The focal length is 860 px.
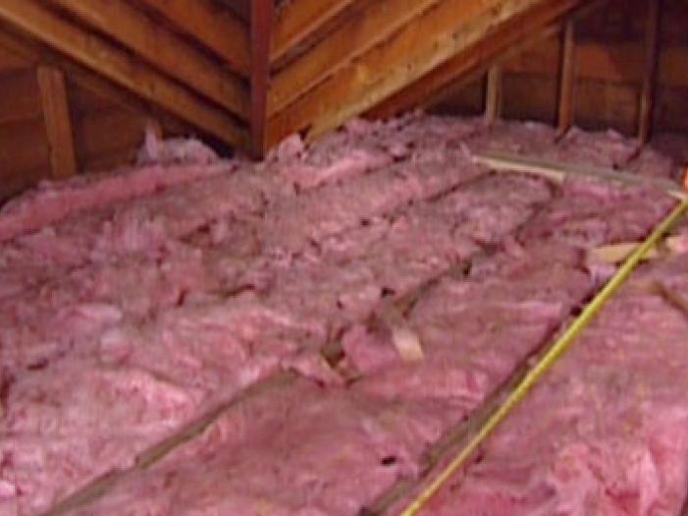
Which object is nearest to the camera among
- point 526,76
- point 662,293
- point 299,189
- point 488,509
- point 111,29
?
point 488,509

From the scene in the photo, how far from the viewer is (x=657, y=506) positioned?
1.34 m

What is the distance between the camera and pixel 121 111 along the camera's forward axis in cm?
344

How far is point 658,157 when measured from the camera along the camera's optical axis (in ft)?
11.1

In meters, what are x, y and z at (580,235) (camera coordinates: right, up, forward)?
(0.74, 0.07, 2.60)

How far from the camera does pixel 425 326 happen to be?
205cm

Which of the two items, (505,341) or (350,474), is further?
(505,341)

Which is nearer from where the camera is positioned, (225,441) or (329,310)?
(225,441)

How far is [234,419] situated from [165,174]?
1665 mm

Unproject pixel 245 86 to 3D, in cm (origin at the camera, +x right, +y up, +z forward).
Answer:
(-36, 64, 327)

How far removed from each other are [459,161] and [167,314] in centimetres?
167

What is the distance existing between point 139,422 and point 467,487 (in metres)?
0.65

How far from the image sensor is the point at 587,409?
5.21 ft

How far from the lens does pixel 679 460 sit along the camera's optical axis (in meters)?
1.43

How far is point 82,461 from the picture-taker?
5.20ft

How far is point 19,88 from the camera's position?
3104 millimetres

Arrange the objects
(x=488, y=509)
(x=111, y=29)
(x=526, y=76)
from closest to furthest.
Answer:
(x=488, y=509), (x=111, y=29), (x=526, y=76)

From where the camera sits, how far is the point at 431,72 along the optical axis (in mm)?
3845

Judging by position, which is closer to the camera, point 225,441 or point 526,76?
point 225,441

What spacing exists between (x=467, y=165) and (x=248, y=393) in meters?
1.84

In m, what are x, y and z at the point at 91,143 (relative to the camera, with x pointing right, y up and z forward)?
(-0.94, 0.43, 3.38)

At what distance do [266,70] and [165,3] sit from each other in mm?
442

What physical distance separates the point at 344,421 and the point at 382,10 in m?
1.62
